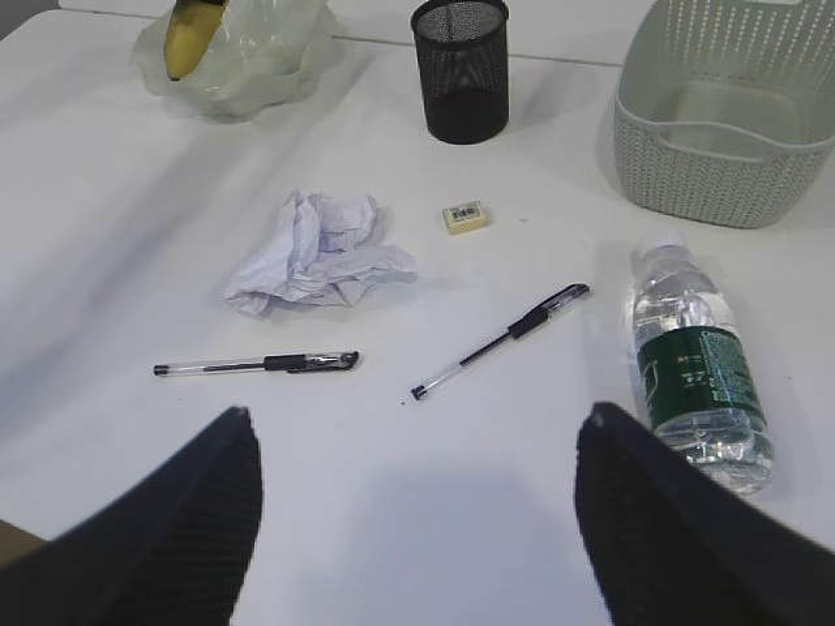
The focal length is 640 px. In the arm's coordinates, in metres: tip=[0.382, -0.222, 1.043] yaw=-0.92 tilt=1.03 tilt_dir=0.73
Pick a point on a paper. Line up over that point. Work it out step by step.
Paper: pixel (315, 261)
Where the gripper would land: (476, 616)
Error right in the image ≈ -0.101 m
Error up in the image ≈ 0.231 m
Image right, in the arm's axes = (cos(yaw), sin(yaw)) = (cos(-0.92), sin(-0.92)) = (0.606, -0.796)
Image up, in the arm's axes = (-sin(yaw), cos(yaw)) = (0.796, 0.606)
Move = error right × image right + error up × image up = -0.101 × (0.606, -0.796) + 0.231 × (0.796, 0.606) = (0.123, 0.220) m
New position = tip + move = (0.382, -0.222) + (0.123, 0.220) = (0.505, -0.002) m
Distance to move = √(0.123² + 0.220²) = 0.252 m
Lined up before moving (within 0.02 m)? 0.252 ≥ 0.02, so no
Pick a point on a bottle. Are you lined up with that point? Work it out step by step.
Bottle: pixel (702, 403)
Where the gripper would land: (476, 616)
Error right in the image ≈ 0.129 m
Error up in the image ≈ 0.092 m
Image right, in the arm's axes = (cos(yaw), sin(yaw)) = (cos(-0.92), sin(-0.92)) = (0.606, -0.796)
Image up, in the arm's axes = (-sin(yaw), cos(yaw)) = (0.796, 0.606)
Move = error right × image right + error up × image up = 0.129 × (0.606, -0.796) + 0.092 × (0.796, 0.606) = (0.151, -0.047) m
New position = tip + move = (0.382, -0.222) + (0.151, -0.047) = (0.533, -0.269) m
Distance to move = √(0.151² + (-0.047)²) = 0.158 m
Lined up (within 0.02 m)? 0.158 ≥ 0.02, so no
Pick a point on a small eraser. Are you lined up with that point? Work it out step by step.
Small eraser: pixel (467, 215)
Where the gripper would land: (476, 616)
Error right in the image ≈ 0.013 m
Error up in the image ≈ 0.297 m
Image right, in the arm's axes = (cos(yaw), sin(yaw)) = (cos(-0.92), sin(-0.92)) = (0.606, -0.796)
Image up, in the arm's axes = (-sin(yaw), cos(yaw)) = (0.796, 0.606)
Move = error right × image right + error up × image up = 0.013 × (0.606, -0.796) + 0.297 × (0.796, 0.606) = (0.244, 0.170) m
New position = tip + move = (0.382, -0.222) + (0.244, 0.170) = (0.626, -0.052) m
Distance to move = √(0.244² + 0.170²) = 0.297 m
Lined up (within 0.02 m)? 0.297 ≥ 0.02, so no
